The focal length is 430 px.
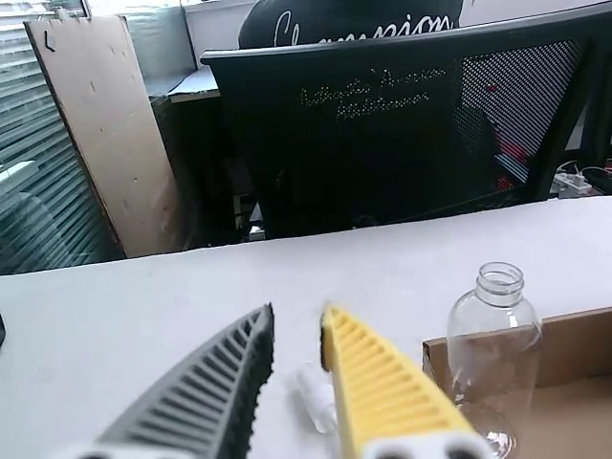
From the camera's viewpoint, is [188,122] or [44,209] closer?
[44,209]

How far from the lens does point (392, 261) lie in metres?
0.41

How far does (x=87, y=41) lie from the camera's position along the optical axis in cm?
106.9

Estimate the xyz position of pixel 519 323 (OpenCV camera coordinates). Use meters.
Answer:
(0.093, 0.040, 0.190)

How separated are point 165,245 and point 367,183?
93.9 cm

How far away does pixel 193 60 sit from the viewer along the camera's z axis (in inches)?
79.00

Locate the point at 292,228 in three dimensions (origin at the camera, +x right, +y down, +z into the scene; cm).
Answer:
(-2.4, -0.6, 72.4)

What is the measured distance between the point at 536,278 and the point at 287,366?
0.22 m

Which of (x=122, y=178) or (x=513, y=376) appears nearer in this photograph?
(x=513, y=376)

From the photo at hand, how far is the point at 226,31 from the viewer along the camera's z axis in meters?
1.95

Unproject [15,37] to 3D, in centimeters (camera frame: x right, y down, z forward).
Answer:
(-62.0, -41.3, 91.5)

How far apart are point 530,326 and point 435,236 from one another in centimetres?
25.1

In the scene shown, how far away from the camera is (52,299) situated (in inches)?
16.86

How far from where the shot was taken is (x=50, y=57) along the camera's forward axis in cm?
92.5

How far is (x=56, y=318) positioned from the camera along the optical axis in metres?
0.40

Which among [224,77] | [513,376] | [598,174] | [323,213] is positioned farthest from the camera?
[598,174]

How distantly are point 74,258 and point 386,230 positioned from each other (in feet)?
3.07

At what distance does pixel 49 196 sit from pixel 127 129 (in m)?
0.31

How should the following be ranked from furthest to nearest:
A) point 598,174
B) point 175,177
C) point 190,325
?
point 598,174 → point 175,177 → point 190,325

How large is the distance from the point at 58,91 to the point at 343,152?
0.72 metres

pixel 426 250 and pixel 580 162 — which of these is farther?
pixel 580 162

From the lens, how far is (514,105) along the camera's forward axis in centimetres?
55.3

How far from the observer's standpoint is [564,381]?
0.27 metres
